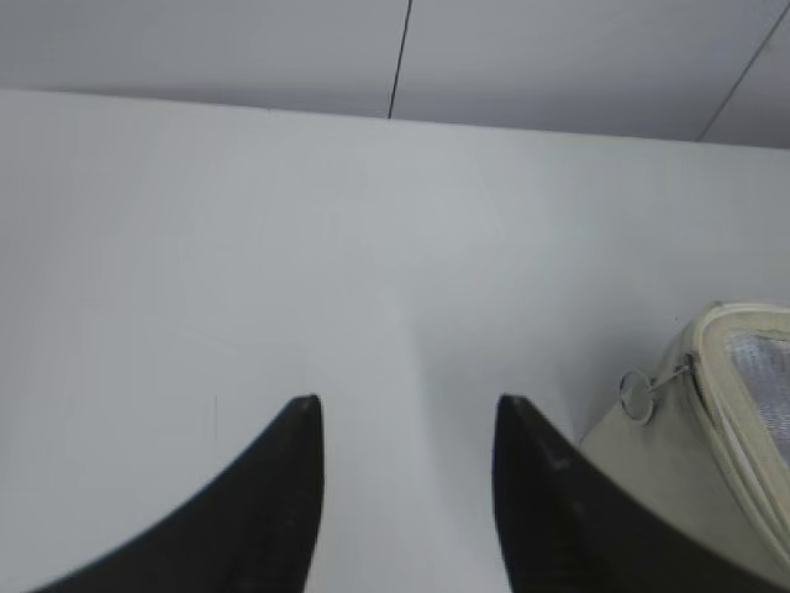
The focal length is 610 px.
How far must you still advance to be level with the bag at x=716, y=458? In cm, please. 12.7 cm
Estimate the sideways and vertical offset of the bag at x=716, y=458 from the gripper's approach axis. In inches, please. Right by 5.5 in, then down by 3.8 in
